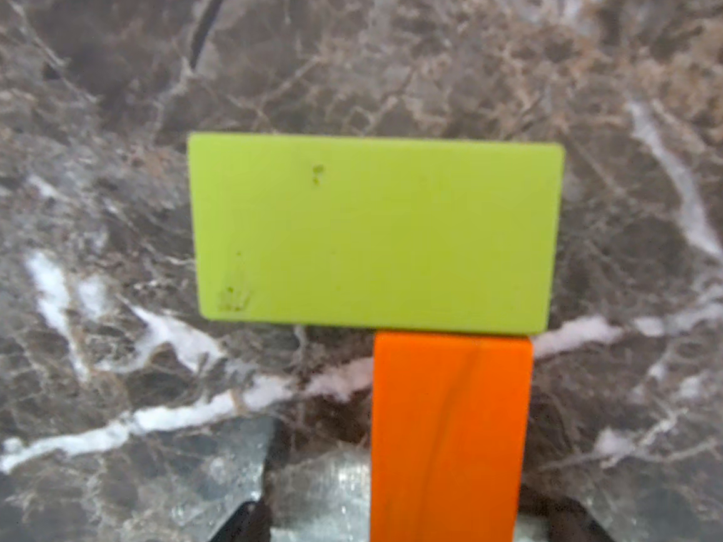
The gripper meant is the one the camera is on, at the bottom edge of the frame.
by how far is the orange block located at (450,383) above or below the gripper axis in the wrist cam image
Use a full sentence.
=> Aligning the fingers with the orange block, as seen in the wrist camera, takes a vertical move of 4.1 cm up.
